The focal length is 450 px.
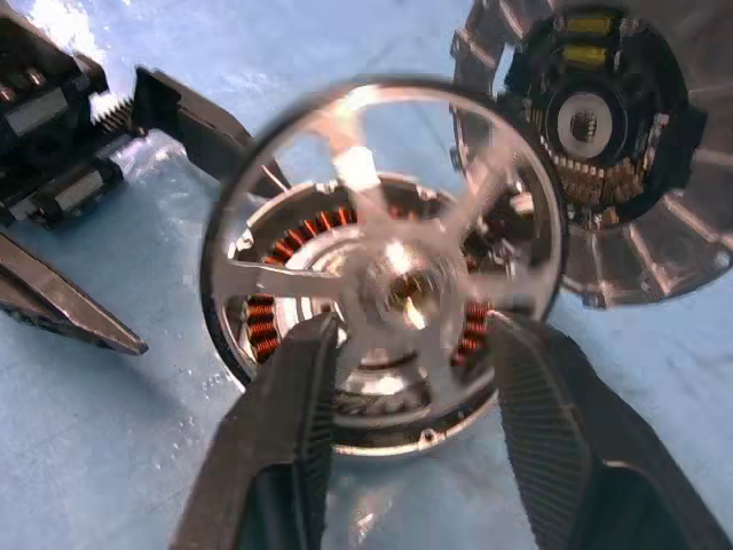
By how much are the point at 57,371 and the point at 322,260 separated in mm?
103

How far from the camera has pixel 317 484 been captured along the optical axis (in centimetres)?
6.7

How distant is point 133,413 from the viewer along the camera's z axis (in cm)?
14.0

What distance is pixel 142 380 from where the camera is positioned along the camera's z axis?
145mm

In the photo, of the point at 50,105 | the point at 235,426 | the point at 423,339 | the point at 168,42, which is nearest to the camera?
the point at 235,426

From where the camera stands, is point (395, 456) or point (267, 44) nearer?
point (395, 456)

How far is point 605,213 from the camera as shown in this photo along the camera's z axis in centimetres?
11.1

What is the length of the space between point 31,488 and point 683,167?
0.614 ft

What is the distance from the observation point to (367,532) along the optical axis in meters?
0.126

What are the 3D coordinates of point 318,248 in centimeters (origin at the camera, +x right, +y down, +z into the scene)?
(-1.1, -0.7, 11.2)

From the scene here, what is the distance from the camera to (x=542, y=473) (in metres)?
0.074

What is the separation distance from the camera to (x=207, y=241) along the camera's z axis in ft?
0.342

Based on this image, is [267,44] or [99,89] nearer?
[99,89]

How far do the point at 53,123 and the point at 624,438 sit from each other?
0.570 feet

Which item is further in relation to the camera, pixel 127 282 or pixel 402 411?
pixel 127 282

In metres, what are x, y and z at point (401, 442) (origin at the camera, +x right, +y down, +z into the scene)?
(0.009, 0.043, 0.116)

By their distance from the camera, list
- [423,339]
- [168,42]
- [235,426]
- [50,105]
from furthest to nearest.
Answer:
1. [168,42]
2. [50,105]
3. [423,339]
4. [235,426]

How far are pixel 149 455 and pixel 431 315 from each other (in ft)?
0.316

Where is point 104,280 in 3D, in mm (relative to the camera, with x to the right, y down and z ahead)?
(-94, 1, 162)

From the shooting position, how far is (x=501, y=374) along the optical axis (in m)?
0.093

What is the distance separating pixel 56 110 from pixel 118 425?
0.102 metres

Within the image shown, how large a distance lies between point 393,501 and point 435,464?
0.016m

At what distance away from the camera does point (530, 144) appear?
92mm
